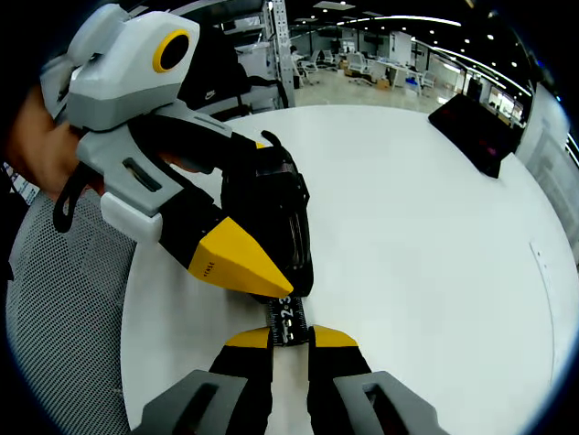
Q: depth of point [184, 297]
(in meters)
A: 0.15 m
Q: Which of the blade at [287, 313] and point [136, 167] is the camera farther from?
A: the blade at [287, 313]
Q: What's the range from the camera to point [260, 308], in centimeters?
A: 14 cm
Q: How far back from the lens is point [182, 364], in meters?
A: 0.11 m
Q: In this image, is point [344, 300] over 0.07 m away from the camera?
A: yes
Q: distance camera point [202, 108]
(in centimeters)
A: 79 cm
